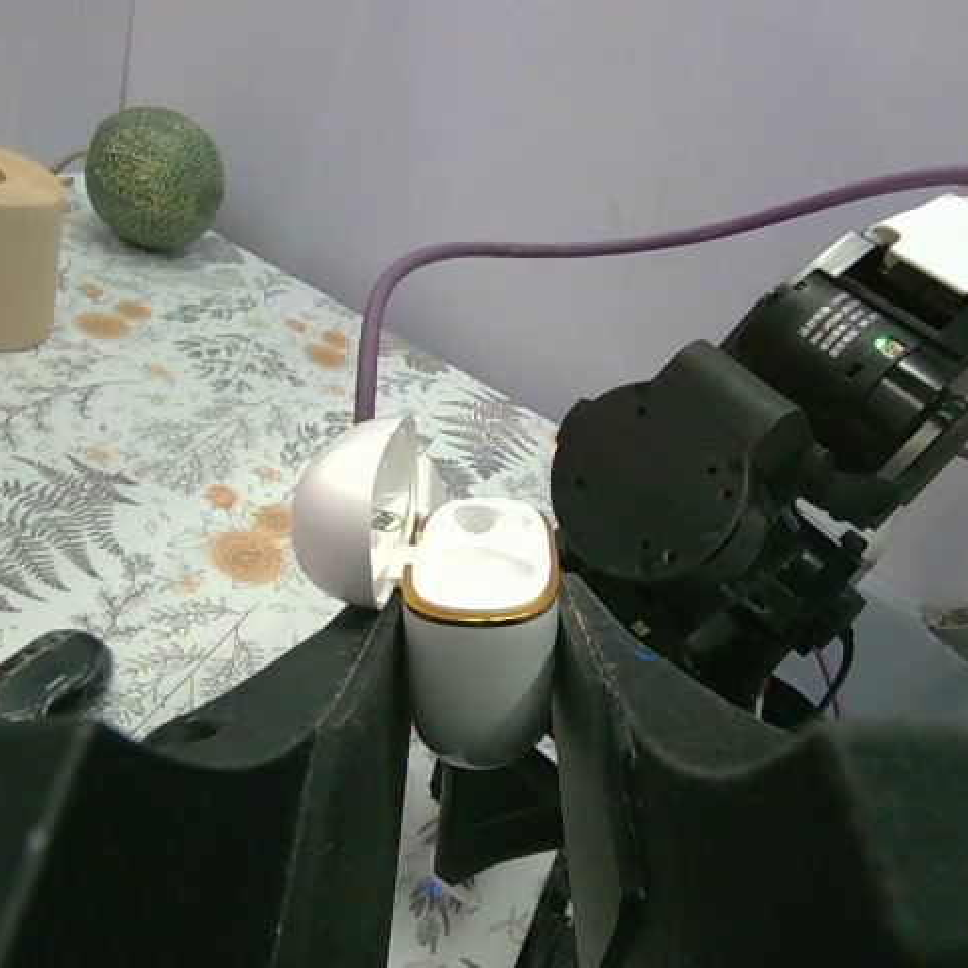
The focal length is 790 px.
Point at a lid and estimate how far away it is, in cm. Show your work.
Pixel: (355, 493)
Edge pixels: (354, 426), (354, 603)
Size in pixels = 603 - 426 = 177 px
True size ~ 2.5 cm
Depth = focal length * true size / size in pixels = 790 * 2.5 / 177 = 11.2 cm
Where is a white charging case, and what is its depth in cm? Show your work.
Pixel: (472, 565)
Edge pixels: (344, 432), (545, 716)
Size in pixels = sqrt((545 - 344)**2 + (716 - 432)**2) = 348 px
True size ~ 4.9 cm
Depth = focal length * true size / size in pixels = 790 * 4.9 / 348 = 11.1 cm
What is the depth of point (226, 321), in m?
0.691
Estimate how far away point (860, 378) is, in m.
0.259
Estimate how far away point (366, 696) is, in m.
0.087
